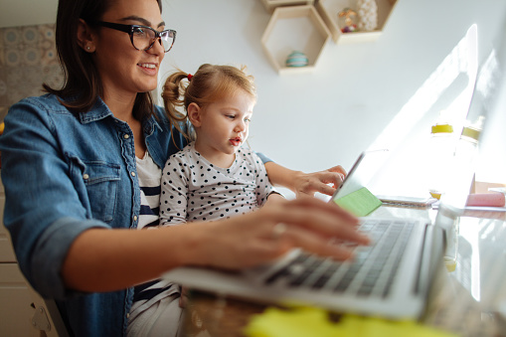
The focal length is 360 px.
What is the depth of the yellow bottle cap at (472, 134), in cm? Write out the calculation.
Opposite edges: (462, 130), (479, 135)
Physical size ~ 4.2 cm
Size in the image = sqrt((479 - 462)**2 + (135 - 130)**2) = 18 px
Distance = focal length * physical size / size in the image = 360 * 4.2 / 18 = 84.0 cm
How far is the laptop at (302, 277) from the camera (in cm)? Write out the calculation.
Opposite edges: (166, 275), (426, 305)
Physical size ~ 25.4 cm
Size in the image = sqrt((426 - 166)**2 + (305 - 275)**2) = 262 px
Distance = focal length * physical size / size in the image = 360 * 25.4 / 262 = 34.9 cm
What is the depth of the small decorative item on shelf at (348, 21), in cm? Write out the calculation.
Opposite edges: (347, 7), (347, 32)
Physical size ~ 13.1 cm
Size in the image = 32 - 7 = 25 px
Distance = focal length * physical size / size in the image = 360 * 13.1 / 25 = 188.6 cm
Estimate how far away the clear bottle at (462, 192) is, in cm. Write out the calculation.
Opposite edges: (481, 116), (447, 269)
Physical size ~ 35.6 cm
Size in the image = sqrt((481 - 447)**2 + (269 - 116)**2) = 157 px
Distance = focal length * physical size / size in the image = 360 * 35.6 / 157 = 81.6 cm
